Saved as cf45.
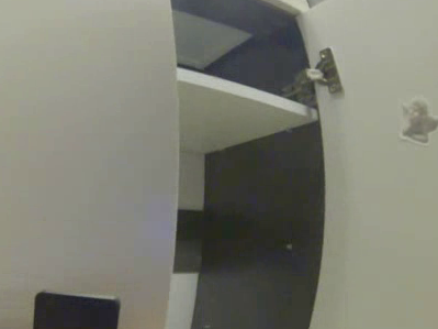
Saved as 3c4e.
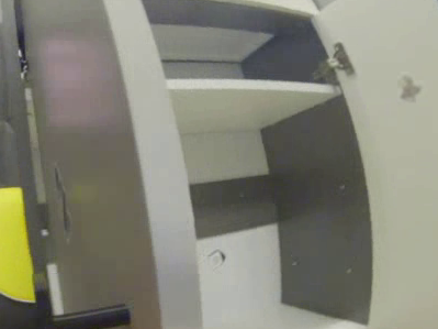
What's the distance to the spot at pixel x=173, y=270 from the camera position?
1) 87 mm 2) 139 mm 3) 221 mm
1

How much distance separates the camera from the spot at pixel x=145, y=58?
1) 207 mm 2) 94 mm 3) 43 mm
2

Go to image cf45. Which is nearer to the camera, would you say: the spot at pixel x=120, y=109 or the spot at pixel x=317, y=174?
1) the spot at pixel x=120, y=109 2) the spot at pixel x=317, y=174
1

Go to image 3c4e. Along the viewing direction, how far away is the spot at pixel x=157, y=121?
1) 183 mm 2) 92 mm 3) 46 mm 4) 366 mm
2

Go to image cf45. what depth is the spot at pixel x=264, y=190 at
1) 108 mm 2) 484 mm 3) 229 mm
2

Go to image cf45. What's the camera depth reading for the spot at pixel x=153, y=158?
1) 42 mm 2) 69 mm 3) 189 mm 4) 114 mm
3

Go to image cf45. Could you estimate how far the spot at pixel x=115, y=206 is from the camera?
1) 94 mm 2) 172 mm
2

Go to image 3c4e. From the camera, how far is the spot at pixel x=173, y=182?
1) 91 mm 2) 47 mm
1

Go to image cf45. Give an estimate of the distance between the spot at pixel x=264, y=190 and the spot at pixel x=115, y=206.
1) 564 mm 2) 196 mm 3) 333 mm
3

